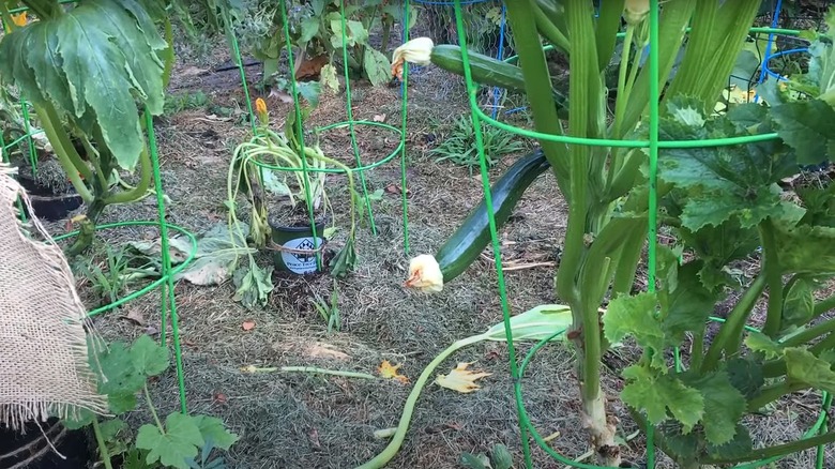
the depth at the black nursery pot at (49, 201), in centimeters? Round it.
217 cm
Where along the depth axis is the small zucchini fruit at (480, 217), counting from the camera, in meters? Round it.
1.30 m
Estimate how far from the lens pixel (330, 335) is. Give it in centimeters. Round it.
181 cm
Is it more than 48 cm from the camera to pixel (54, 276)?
yes
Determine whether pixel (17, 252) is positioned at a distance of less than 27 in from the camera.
no
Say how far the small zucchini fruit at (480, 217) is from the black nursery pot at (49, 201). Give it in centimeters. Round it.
125 cm
